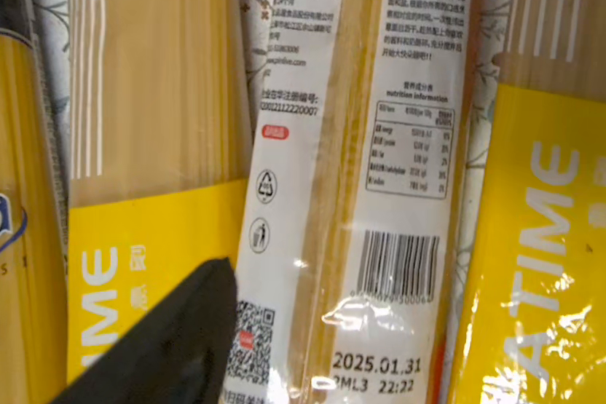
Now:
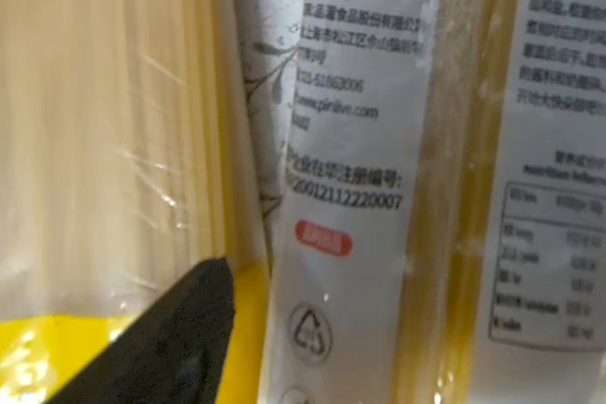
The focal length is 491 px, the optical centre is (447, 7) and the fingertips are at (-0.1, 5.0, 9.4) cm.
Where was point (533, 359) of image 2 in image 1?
[391, 201]
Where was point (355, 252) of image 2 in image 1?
[290, 137]
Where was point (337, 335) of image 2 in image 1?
[279, 184]
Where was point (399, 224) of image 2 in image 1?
[316, 123]
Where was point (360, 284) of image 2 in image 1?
[292, 155]
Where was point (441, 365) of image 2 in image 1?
[337, 203]
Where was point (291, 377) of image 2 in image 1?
[257, 212]
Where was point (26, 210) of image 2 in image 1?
[121, 138]
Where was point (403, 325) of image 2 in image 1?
[315, 180]
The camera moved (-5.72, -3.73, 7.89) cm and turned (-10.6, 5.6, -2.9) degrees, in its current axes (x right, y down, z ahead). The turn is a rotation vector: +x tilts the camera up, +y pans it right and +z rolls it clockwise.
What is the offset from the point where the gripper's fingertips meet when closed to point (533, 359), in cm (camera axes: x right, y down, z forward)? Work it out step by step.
In image 1: (391, 201)
Lens distortion: small
Without the rotation = (391, 201) rotated by (10.6, -5.6, 2.9) degrees = (339, 100)
Parallax in y = 100 − 359 = -259 px
Pixels from centre = 100 − 7 = 93 px
Depth = (focal length × move down − pixels from centre × move ahead) / parallax = (491 × (-3.73) − 93 × 7.89) / (-259) = (-1831.43 − 733.77) / (-259) = -2565.2 / (-259) = 9.9 cm
Right of the camera ≈ 1.8 cm
Down from the camera ≈ 6.7 cm
From the fingertips = (right, down, depth) − fingertips = (1.8, 6.7, 9.9) − (-0.1, 5.0, 9.4) = (1.9, 1.7, 0.5) cm
Between the fingers? maybe
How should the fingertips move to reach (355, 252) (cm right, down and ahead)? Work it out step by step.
In image 1: (290, 137)
Lens distortion: small
Without the rotation = (290, 137) rotated by (10.6, -5.6, 2.9) degrees = (237, 37)
Parallax in y = 37 − 252 = -215 px
Pixels from centre = 37 − 7 = 30 px
Depth = (focal length × move down − pixels from centre × move ahead) / parallax = (491 × (-3.73) − 30 × 7.89) / (-215) = (-1831.43 − 236.7) / (-215) = -2068.13 / (-215) = 9.6 cm
Right of the camera ≈ -1.8 cm
Down from the camera ≈ 4.5 cm
From the fingertips = (right, down, depth) − fingertips = (-1.8, 4.5, 9.6) − (-0.1, 5.0, 9.4) = (-1.7, -0.5, 0.2) cm
Between the fingers? yes
